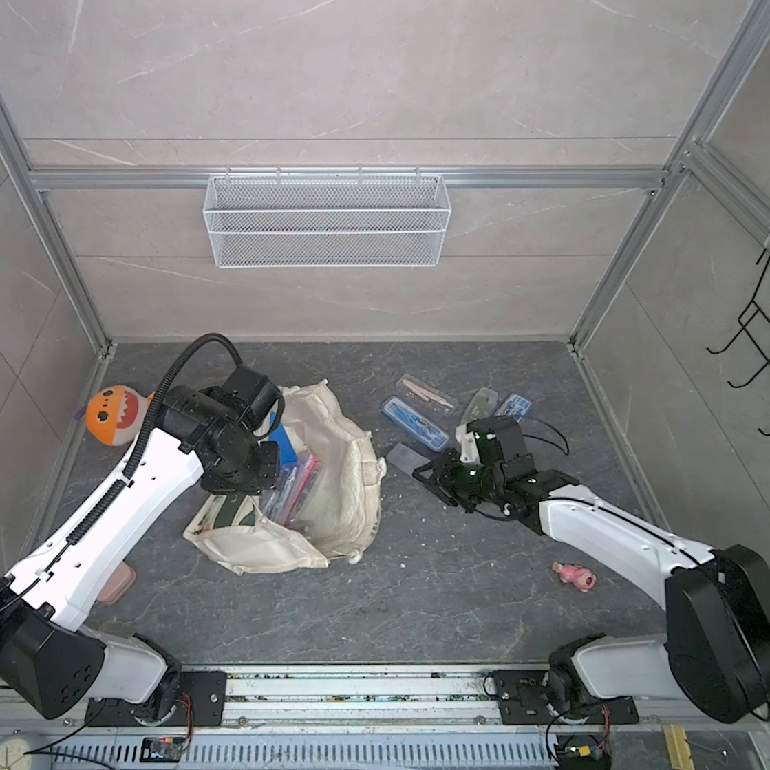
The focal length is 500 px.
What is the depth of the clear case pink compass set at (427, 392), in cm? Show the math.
Edges: (398, 378), (456, 407)
True size ≈ 14.3 cm
Size in pixels = √((456 - 398)² + (407 - 378)²) = 65 px
Depth = focal length · true size / size in pixels = 500 · 14.3 / 65 = 110.0 cm
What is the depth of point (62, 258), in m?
1.050
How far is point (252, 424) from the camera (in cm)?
59.3
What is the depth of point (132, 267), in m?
1.106
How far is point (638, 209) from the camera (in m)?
1.005
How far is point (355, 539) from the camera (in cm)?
80.5
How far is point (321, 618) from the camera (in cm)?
83.2
